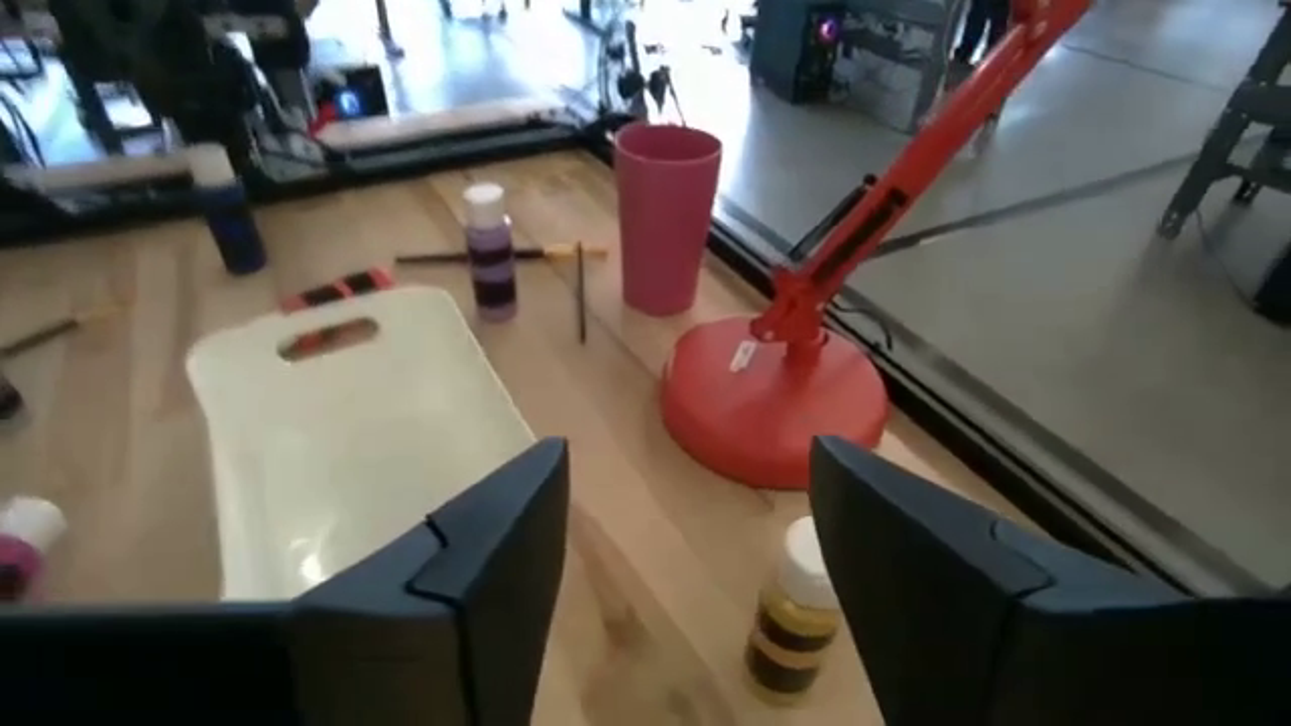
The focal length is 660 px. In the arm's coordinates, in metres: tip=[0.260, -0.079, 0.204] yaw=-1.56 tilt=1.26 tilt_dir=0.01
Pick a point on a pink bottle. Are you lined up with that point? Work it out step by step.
Pink bottle: pixel (33, 523)
Spot straight below the gripper: below the image
Offset right in the image: about -0.310 m
Offset up in the image: about 0.126 m
Image right, in the arm's axes = (cos(yaw), sin(yaw)) = (cos(-1.56), sin(-1.56)) = (0.011, -1.000)
Image up, in the arm's axes = (-sin(yaw), cos(yaw)) = (1.000, 0.011)
Move = offset right * image right + offset up * image up = -0.310 * (0.011, -1.000) + 0.126 * (1.000, 0.011) = (0.123, 0.311) m
New position = tip + move = (0.260, -0.079) + (0.123, 0.311) = (0.383, 0.232) m
Length of the move = sqrt(0.123^2 + 0.311^2) = 0.334 m
Lined up (within 0.02 m)? 0.334 >= 0.02, so no
